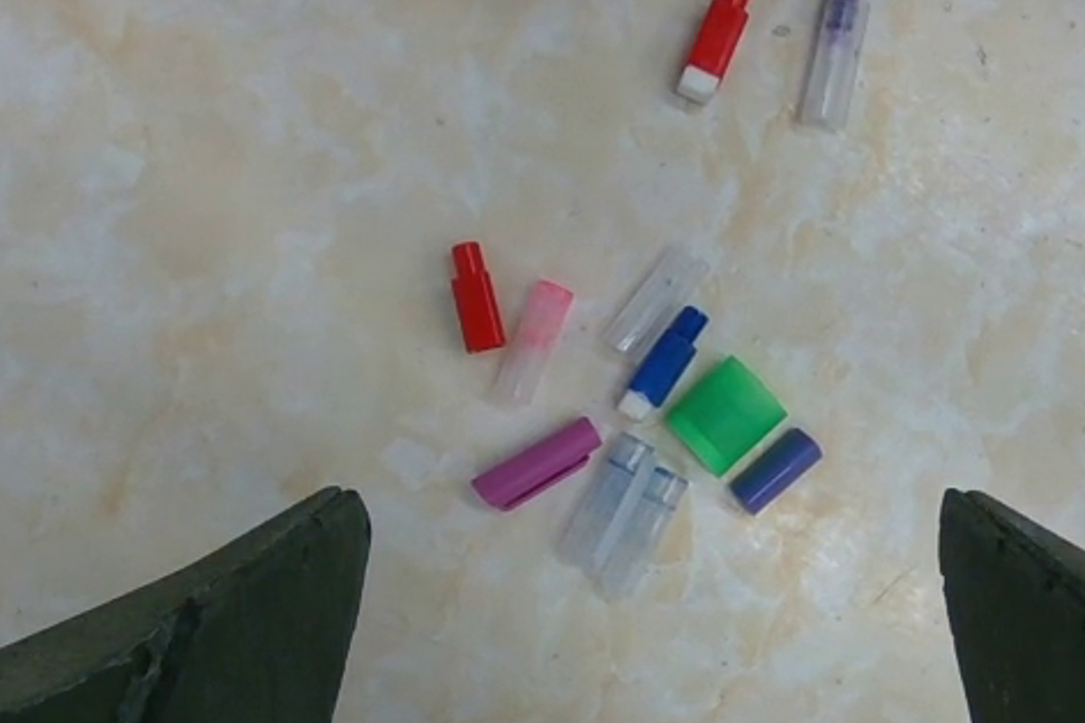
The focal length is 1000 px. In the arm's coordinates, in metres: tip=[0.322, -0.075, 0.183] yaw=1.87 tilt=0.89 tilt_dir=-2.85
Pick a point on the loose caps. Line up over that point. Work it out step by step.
Loose caps: pixel (662, 362)
Where the gripper would land: (645, 462)
Gap right in the image ≈ 0.004 m
Gap up in the image ≈ 0.031 m
Image right, in the arm's axes = (cos(yaw), sin(yaw)) = (cos(1.87), sin(1.87)) = (-0.295, 0.956)
Image up, in the arm's axes = (-sin(yaw), cos(yaw)) = (-0.956, -0.295)
Move = gap right * image right + gap up * image up = 0.004 * (-0.295, 0.956) + 0.031 * (-0.956, -0.295) = (-0.031, -0.005) m
Target = tip + move = (0.322, -0.075) + (-0.031, -0.005) = (0.291, -0.080) m
Length of the move = sqrt((-0.031)^2 + (-0.005)^2) = 0.031 m
Lined up to begin with (within 0.02 m)? 0.031 >= 0.02, so no
